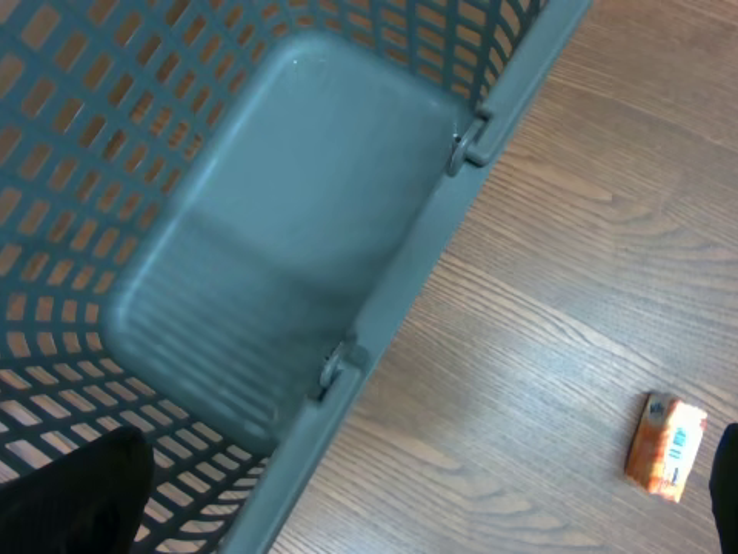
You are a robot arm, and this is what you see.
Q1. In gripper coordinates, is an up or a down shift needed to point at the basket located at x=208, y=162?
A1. Down.

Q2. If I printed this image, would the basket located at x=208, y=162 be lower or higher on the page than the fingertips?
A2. Higher.

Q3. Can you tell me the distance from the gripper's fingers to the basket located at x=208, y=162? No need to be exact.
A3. 45 cm.

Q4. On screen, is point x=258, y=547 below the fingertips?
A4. Yes.

